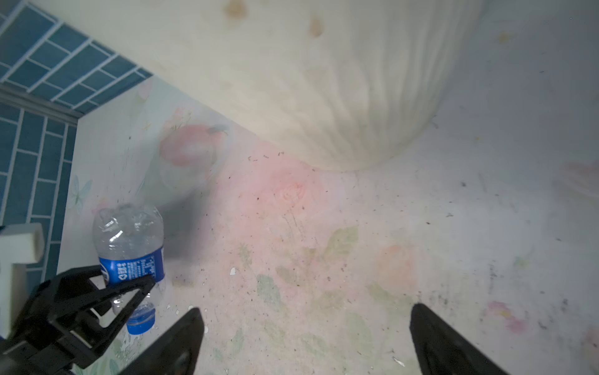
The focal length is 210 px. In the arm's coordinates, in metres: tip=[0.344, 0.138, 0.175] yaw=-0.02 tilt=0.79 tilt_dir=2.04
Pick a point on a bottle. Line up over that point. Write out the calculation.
Bottle: pixel (128, 227)
Where the gripper would land: (364, 272)
Gap right in the image: about -0.232 m
Gap up in the image: about 0.042 m
Image right, in the arm's axes = (cos(yaw), sin(yaw)) = (cos(-0.02), sin(-0.02)) = (1.000, -0.020)
Image up, in the arm's axes = (-sin(yaw), cos(yaw)) = (0.020, 1.000)
Move = gap right * image right + gap up * image up = -0.232 * (1.000, -0.020) + 0.042 * (0.020, 1.000) = (-0.231, 0.047) m
Goal = tip + move = (0.344, 0.138) + (-0.231, 0.047) = (0.113, 0.185) m
Length of the move = sqrt((-0.231)^2 + 0.047^2) = 0.236 m
Already lined up (within 0.02 m)? 0.236 >= 0.02, so no
